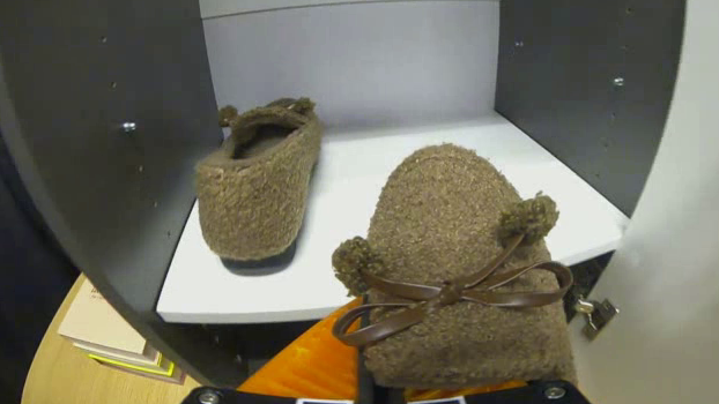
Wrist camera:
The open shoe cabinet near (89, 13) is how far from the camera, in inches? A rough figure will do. 6
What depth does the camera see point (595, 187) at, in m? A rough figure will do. 0.28
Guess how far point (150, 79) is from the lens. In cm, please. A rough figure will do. 23
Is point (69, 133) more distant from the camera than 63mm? Yes.
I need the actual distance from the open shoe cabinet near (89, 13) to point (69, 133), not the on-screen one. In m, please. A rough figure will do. 0.08
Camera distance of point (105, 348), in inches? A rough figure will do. 15
